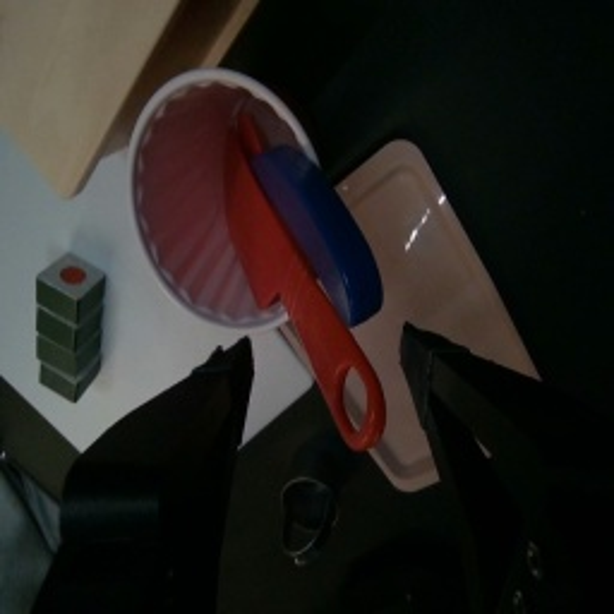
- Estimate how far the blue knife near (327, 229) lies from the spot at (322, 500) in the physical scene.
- Around 26.8 cm.
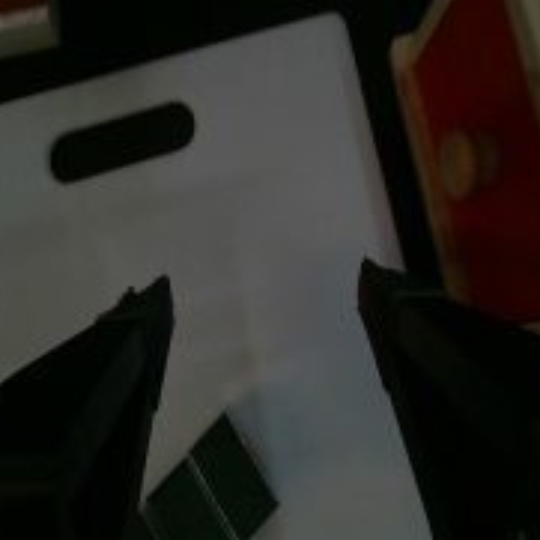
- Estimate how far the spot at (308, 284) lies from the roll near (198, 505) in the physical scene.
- Around 9.8 cm.
